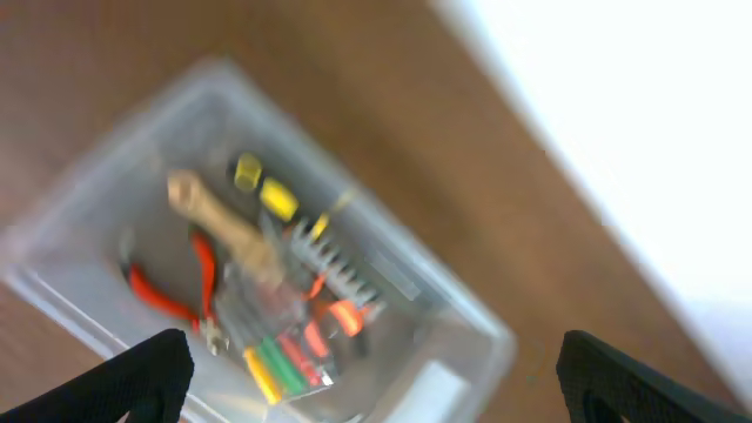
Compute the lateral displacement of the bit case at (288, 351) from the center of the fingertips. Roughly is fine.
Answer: left: 8cm
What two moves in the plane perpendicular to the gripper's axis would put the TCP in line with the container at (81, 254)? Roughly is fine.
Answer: left: 24cm, down: 9cm
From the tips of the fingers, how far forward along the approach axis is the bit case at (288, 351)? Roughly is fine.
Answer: 19cm
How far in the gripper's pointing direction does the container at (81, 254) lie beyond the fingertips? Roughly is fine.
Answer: 20cm
